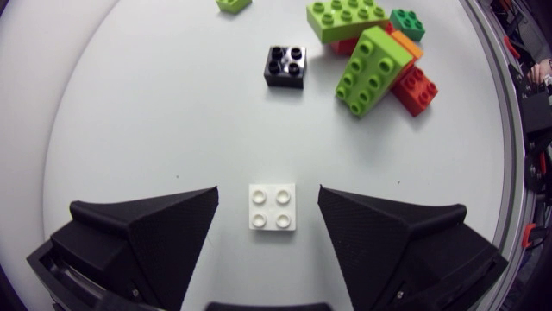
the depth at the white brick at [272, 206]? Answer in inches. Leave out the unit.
4.8

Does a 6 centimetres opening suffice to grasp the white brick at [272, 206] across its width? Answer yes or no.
yes

